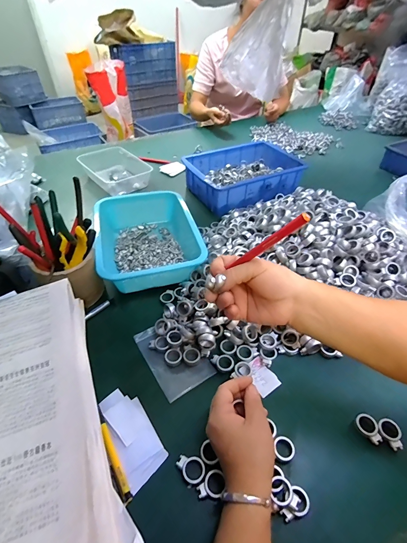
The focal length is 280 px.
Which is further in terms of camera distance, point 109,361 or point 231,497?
point 109,361

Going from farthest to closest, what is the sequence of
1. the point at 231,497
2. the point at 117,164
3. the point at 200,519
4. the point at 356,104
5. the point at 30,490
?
the point at 356,104 > the point at 117,164 > the point at 200,519 > the point at 231,497 > the point at 30,490

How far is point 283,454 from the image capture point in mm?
339

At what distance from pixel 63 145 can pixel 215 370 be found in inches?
95.56

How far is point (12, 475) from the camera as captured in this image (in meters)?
0.234

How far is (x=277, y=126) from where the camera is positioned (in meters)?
1.133

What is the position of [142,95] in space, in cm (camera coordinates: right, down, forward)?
(-53.6, -155.1, 245.6)

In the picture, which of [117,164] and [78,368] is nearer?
[78,368]

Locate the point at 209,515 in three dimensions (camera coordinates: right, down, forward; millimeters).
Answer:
(7, 260, 297)

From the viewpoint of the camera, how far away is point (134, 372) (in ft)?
1.357

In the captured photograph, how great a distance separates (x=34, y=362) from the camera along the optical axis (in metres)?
0.289

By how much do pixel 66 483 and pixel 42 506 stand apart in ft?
0.068

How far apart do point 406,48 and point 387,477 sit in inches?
54.71

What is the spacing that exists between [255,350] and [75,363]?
260 mm

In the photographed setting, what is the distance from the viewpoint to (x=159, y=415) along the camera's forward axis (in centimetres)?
37.1

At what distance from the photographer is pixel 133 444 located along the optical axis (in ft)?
1.133

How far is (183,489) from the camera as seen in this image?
1.031ft

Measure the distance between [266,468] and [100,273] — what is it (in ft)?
1.157

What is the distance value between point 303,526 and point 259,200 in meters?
0.637

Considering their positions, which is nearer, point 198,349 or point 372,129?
point 198,349

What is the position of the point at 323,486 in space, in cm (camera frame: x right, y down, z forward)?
(13.5, 24.4, 31.6)

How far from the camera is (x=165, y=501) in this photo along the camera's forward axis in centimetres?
30.6

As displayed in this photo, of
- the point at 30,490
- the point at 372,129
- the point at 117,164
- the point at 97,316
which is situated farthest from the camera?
the point at 372,129
